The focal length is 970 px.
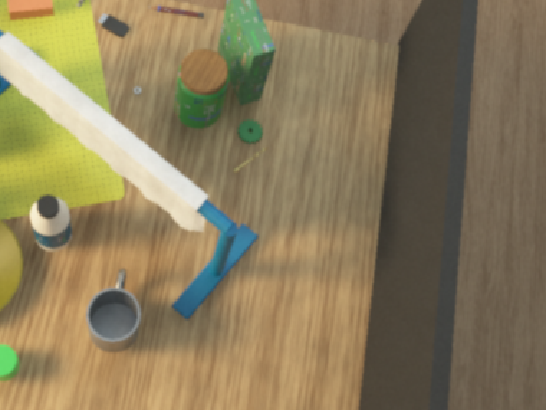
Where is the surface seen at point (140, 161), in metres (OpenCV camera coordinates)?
(-0.167, -0.054, 1.213)

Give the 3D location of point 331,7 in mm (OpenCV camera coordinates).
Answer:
(146, -489, 2389)

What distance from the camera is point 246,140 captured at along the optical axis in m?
1.471

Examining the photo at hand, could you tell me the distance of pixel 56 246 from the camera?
1362mm

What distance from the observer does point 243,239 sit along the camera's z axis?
141.5 centimetres

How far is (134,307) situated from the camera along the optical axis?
132.7 cm

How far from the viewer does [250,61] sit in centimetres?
136.2

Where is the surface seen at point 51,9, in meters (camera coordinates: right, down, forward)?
(-0.347, -0.305, 1.481)

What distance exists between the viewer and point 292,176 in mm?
1472

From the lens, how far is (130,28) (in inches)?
59.37

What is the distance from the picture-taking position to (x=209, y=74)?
1.361 meters

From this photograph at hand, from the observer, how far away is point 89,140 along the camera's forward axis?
1.268m
